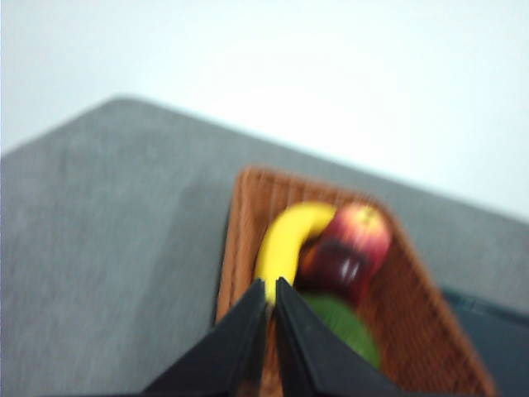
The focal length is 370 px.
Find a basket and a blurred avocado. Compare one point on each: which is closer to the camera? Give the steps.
Basket: at (413, 323), depth ≈ 32.9 cm
Blurred avocado: at (343, 327), depth ≈ 26.2 cm
Comparison: 26.2 < 32.9
Closer: blurred avocado
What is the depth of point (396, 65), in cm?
67.2
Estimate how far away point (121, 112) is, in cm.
65.4
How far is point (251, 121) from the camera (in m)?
0.738
